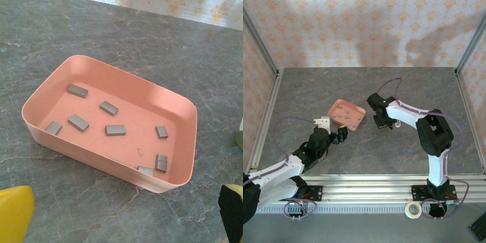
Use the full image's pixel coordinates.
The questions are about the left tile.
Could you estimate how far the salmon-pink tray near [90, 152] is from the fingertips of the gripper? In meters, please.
approx. 0.095 m

